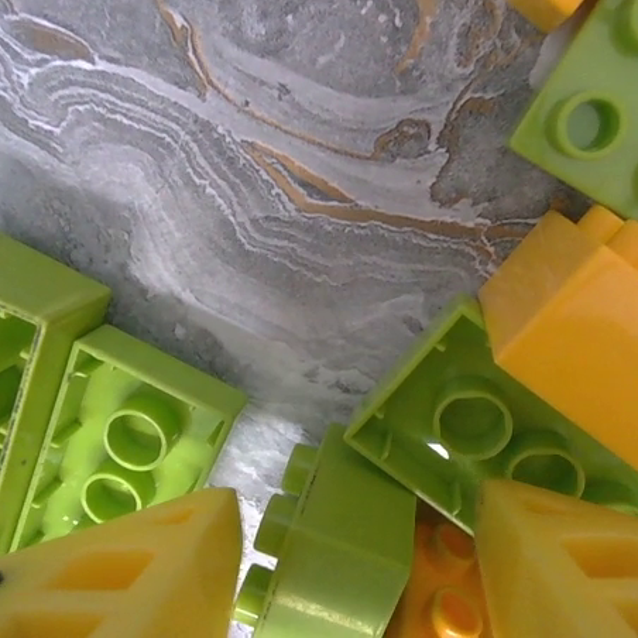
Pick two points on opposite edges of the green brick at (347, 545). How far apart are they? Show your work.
Physical size ~ 2.3 cm
Edge pixels: (263, 521), (409, 564)
Size in pixels = sqrt((409 - 263)**2 + (564 - 521)**2) = 152 px
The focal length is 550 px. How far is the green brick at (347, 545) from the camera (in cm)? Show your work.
Depth = focal length * physical size / size in pixels = 550 * 2.3 / 152 = 8.3 cm
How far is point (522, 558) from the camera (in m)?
0.068
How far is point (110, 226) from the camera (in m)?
0.105
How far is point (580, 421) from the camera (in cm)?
7.0
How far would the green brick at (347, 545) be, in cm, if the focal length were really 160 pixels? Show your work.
Depth = focal length * physical size / size in pixels = 160 * 2.3 / 152 = 2.4 cm
